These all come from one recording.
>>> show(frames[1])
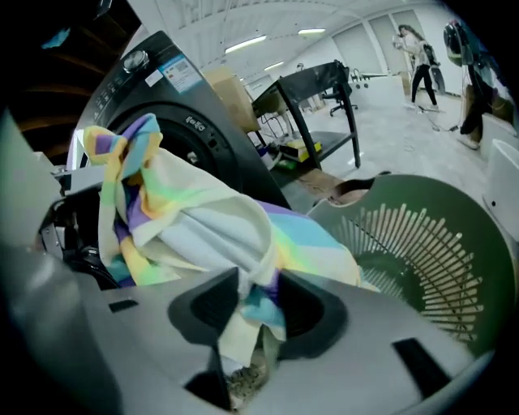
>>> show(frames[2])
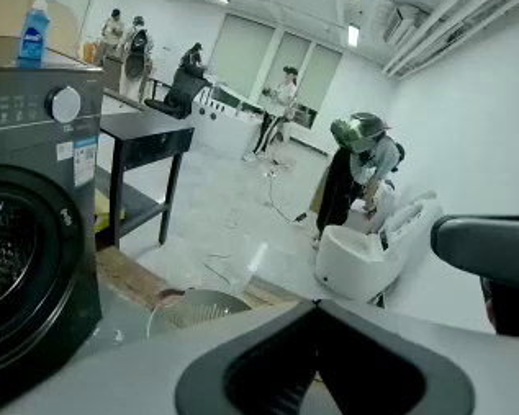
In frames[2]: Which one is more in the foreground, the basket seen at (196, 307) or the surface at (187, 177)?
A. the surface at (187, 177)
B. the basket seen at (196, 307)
B.
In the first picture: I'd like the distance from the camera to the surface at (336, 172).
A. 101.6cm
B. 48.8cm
A.
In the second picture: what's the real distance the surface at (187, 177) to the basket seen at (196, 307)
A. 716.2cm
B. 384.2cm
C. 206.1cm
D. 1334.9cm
C.
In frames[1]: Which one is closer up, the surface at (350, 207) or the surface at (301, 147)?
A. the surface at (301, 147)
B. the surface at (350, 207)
B.
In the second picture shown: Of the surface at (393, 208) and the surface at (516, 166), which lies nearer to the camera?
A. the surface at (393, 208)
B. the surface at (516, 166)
B.
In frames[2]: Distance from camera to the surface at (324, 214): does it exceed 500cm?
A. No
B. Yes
A.
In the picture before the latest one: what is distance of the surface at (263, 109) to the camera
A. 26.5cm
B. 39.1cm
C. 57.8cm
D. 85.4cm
D.
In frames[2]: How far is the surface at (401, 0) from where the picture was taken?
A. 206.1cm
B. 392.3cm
A.
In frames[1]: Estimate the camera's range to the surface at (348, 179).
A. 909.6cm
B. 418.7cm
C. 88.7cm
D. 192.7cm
C.
